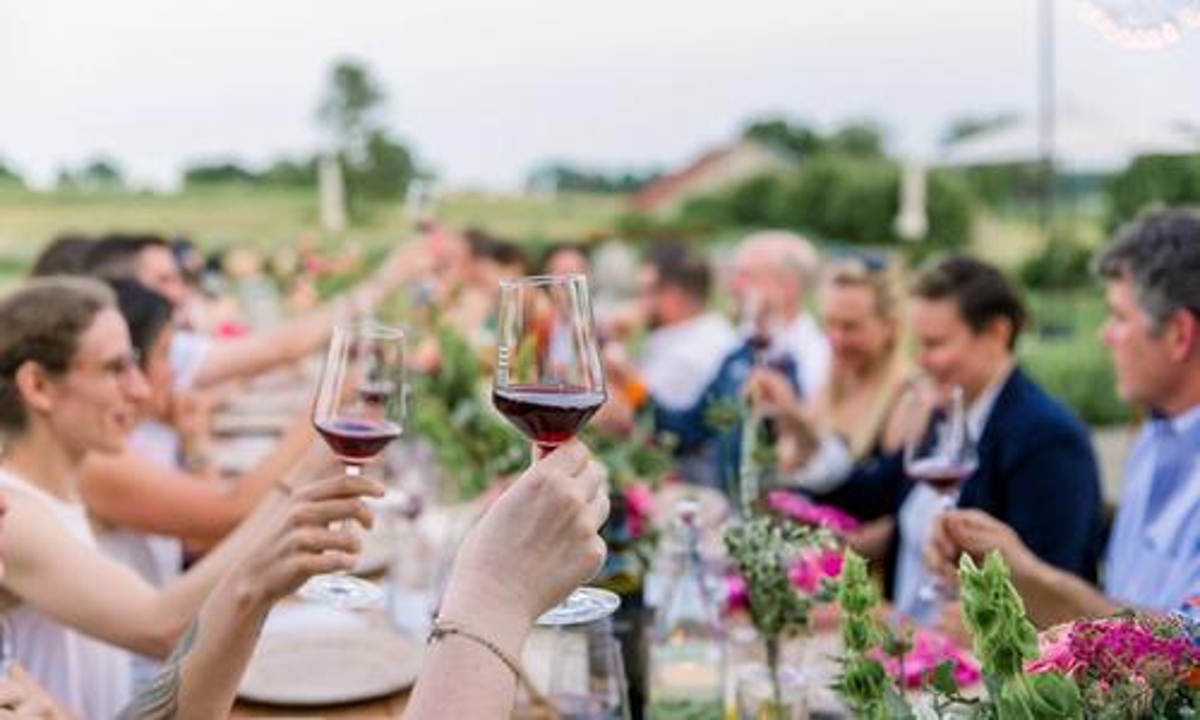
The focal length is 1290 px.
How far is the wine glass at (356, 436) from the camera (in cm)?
144.7
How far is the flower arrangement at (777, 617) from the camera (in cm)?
161.9
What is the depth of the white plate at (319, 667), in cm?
202.7
